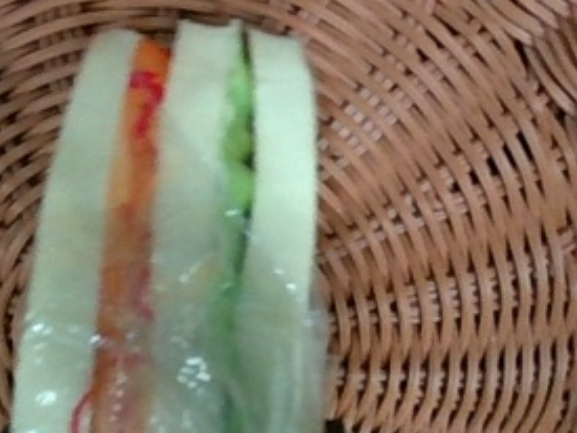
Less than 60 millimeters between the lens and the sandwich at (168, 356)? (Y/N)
N
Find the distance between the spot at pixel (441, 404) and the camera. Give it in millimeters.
212 millimeters
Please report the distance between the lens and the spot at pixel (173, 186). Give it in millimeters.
153 millimeters
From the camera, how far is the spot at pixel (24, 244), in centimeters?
20.6 centimeters
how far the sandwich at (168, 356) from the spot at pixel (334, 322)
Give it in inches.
2.9 inches
